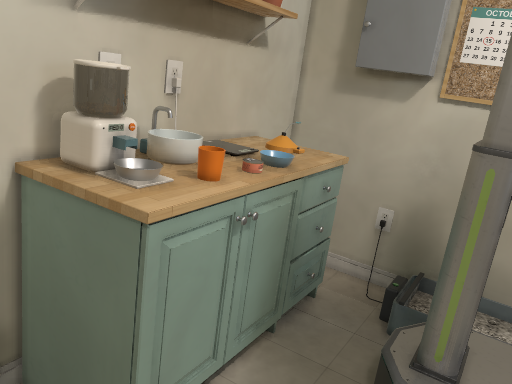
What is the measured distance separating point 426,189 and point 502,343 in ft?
2.92

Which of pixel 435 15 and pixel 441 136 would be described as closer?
pixel 435 15

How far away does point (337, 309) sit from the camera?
85.06 inches

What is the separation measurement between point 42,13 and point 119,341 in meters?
0.88

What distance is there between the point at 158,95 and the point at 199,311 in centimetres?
79.5

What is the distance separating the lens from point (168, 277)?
113.8 cm

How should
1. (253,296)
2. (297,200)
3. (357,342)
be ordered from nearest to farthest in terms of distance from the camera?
(253,296), (297,200), (357,342)

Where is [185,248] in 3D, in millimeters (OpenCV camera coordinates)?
(-182, 146, 1168)

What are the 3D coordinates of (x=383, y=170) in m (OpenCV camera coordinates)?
(0.668, -0.113, 2.373)

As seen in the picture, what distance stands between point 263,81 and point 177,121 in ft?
2.08

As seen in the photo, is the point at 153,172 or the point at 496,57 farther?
the point at 496,57

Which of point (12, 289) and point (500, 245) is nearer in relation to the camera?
point (12, 289)

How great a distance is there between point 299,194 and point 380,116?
0.89 meters

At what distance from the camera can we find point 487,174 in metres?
1.17

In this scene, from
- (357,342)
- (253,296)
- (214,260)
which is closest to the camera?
(214,260)

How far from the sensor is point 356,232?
250.8cm

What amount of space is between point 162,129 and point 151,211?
0.62 meters

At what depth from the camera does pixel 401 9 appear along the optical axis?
2.09 metres

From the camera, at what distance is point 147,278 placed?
1.07 metres

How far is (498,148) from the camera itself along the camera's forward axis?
1159 millimetres

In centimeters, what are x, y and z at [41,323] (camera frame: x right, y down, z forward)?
(-62.4, 38.3, 131.7)

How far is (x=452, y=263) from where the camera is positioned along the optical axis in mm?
1249

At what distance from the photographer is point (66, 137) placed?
1246 millimetres
